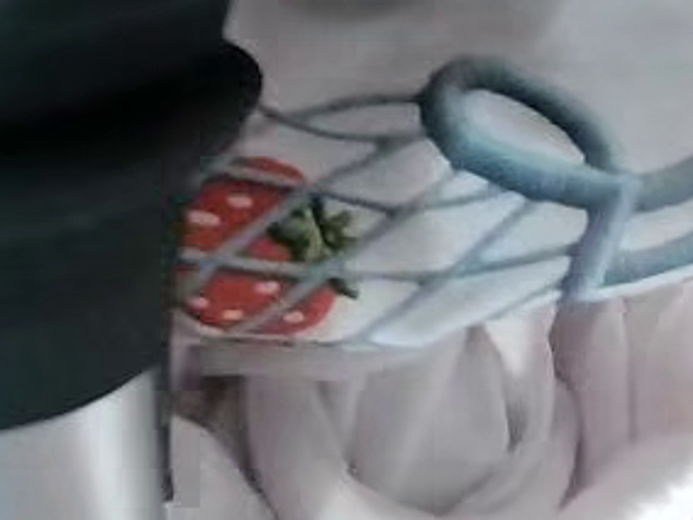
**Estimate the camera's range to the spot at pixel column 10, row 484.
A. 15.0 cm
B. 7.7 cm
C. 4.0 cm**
B. 7.7 cm

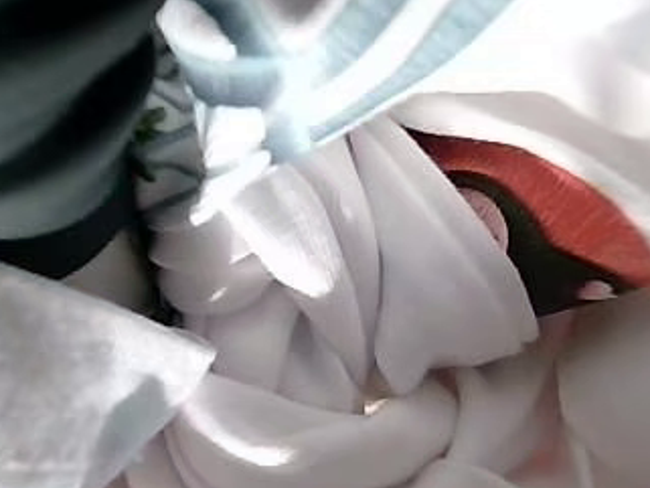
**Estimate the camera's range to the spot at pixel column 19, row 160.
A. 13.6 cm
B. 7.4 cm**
B. 7.4 cm

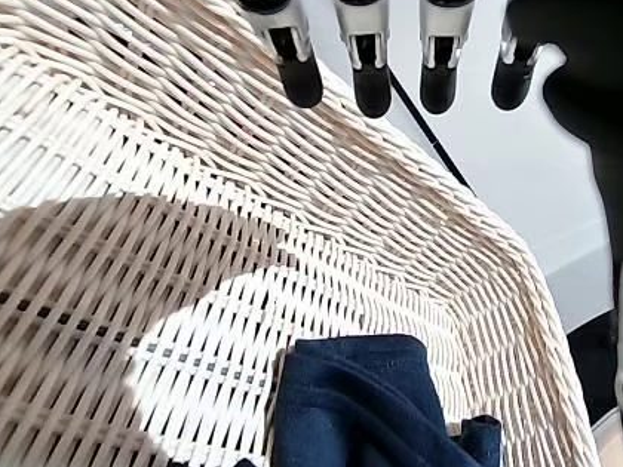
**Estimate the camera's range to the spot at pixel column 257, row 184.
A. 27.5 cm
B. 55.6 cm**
A. 27.5 cm

